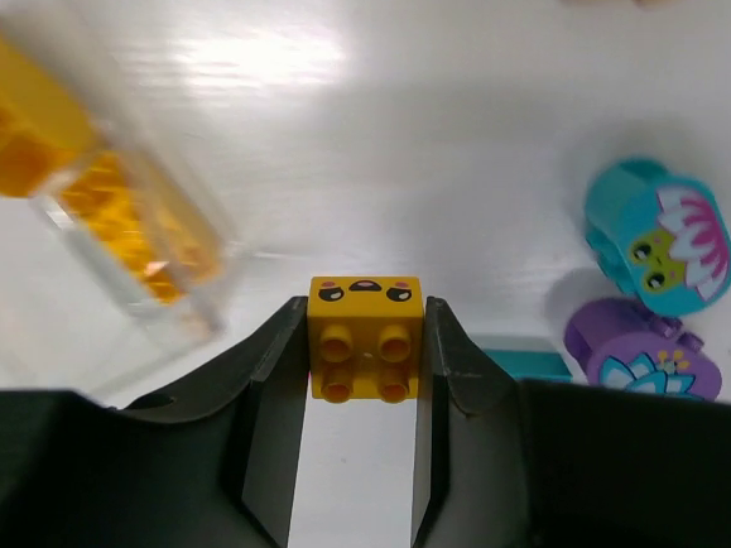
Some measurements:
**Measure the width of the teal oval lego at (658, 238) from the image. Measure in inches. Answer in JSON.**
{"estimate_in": 2.0}

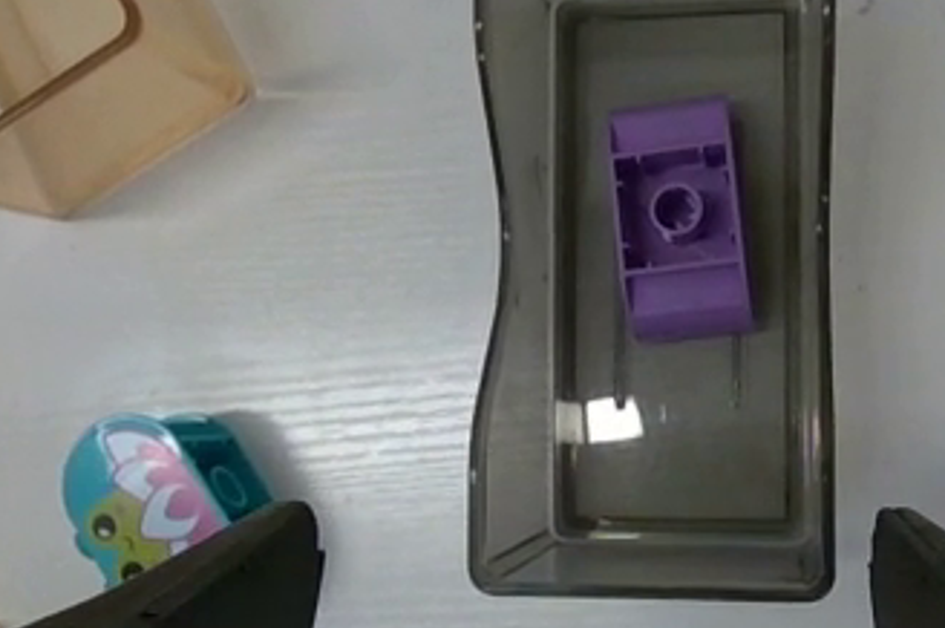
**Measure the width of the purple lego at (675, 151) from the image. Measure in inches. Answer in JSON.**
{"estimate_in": 1.3}

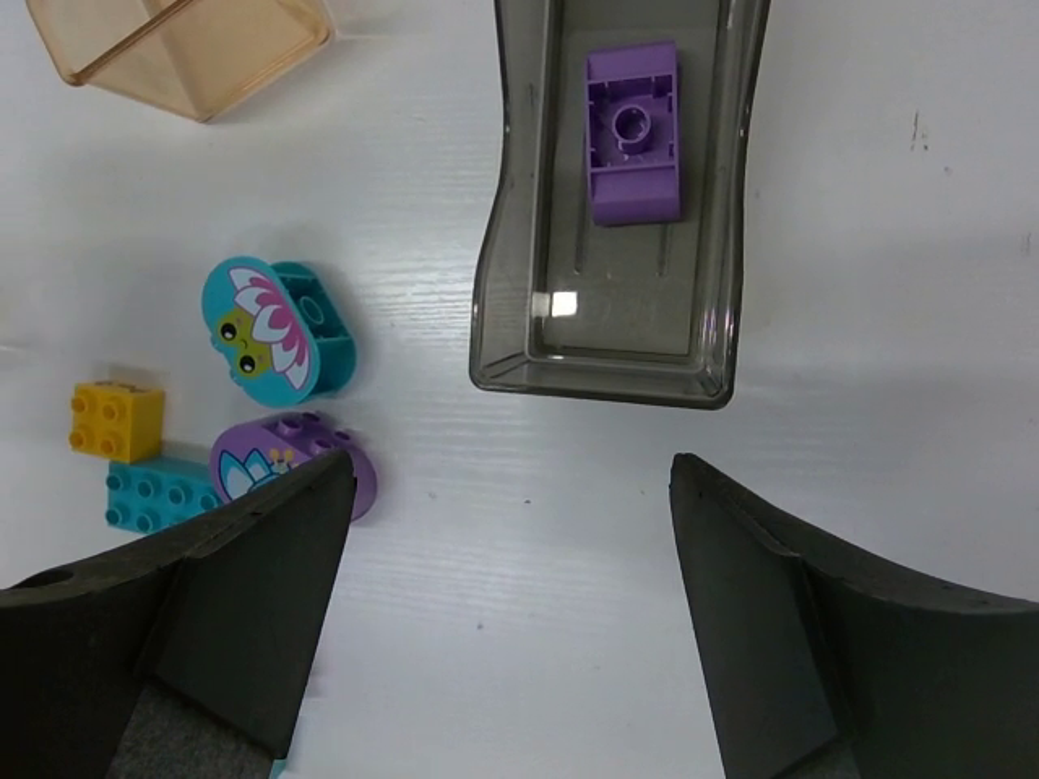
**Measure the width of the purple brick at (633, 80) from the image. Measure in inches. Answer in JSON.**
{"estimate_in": 1.2}

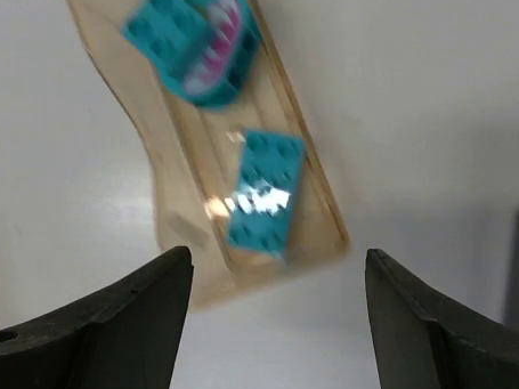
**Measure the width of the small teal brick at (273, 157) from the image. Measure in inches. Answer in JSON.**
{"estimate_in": 1.3}

